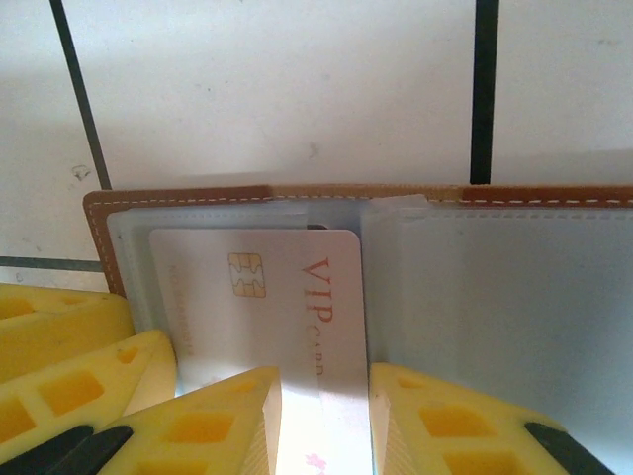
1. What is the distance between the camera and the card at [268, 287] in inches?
3.6
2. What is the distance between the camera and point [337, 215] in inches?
3.3
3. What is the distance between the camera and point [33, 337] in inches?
3.8
